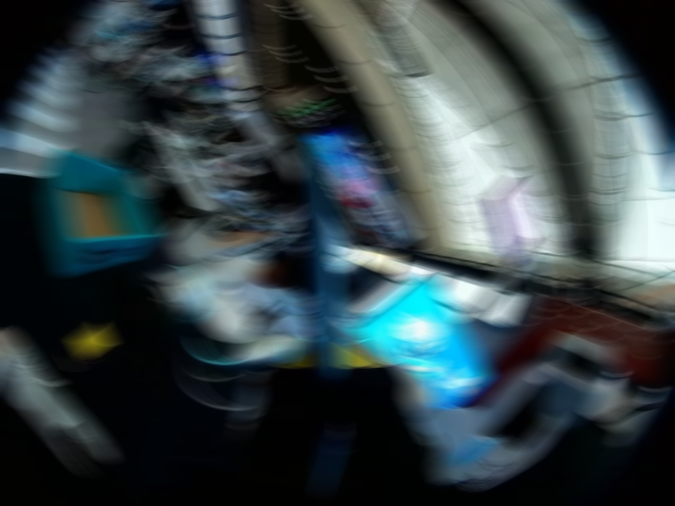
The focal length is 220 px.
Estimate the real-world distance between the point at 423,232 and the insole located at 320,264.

6.37 m.

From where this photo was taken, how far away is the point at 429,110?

4.36 m.

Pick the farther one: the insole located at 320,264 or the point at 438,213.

The point at 438,213.

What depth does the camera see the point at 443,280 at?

3.71 m.

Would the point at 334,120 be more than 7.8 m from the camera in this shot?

No.

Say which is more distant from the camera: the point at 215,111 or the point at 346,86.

The point at 346,86.

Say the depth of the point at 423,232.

5.90 m.

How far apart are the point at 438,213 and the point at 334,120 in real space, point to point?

4.15 m.

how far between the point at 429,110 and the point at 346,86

2.44 m.

